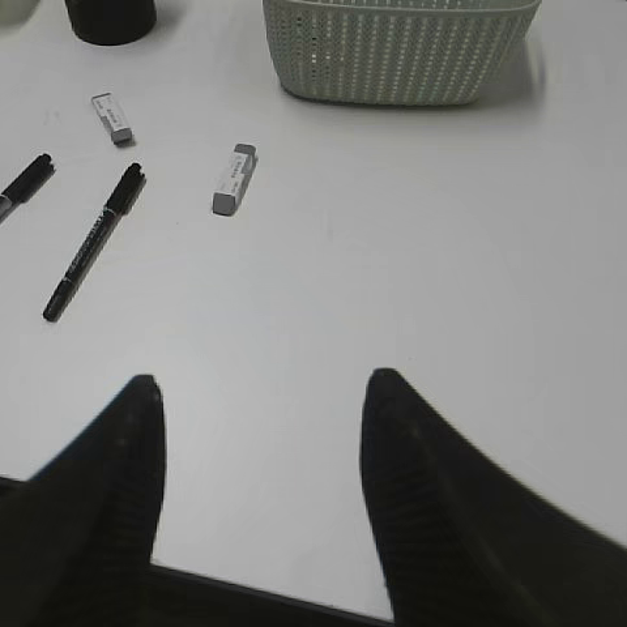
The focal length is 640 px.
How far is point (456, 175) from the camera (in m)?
0.478
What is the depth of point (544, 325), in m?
0.400
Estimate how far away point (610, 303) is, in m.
0.410
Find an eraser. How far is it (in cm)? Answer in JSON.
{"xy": [233, 178], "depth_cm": 46.1}
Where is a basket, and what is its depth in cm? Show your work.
Pixel: (401, 54)
Endpoints: (269, 53), (510, 53)
Size in pixels = 510 - 269 = 241 px
Actual size ≈ 18.0 cm
Depth = focal length × actual size / size in pixels = 640 × 18.0 / 241 = 47.8 cm
